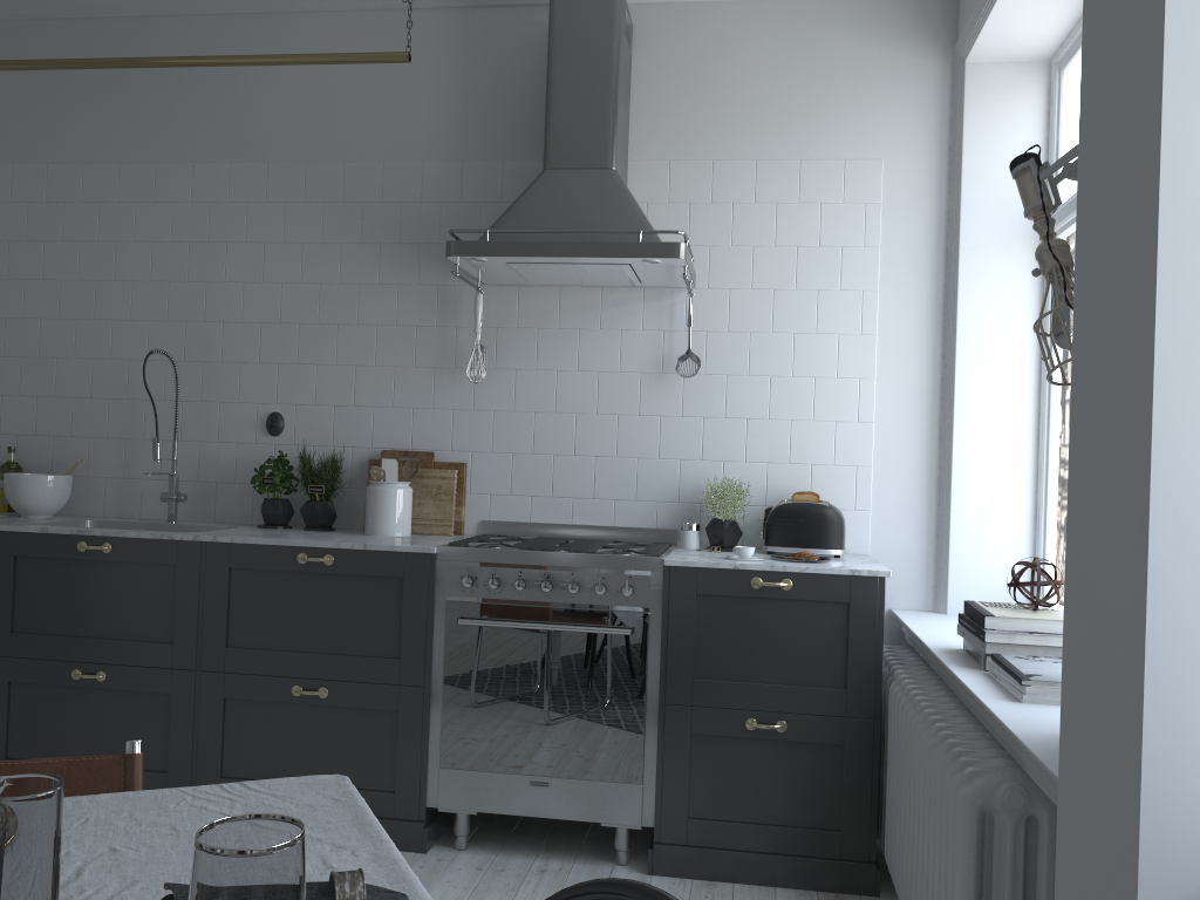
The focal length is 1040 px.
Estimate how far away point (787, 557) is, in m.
3.535
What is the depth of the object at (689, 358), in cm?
394.8
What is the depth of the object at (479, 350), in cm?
407.7
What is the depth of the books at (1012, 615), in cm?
287.5
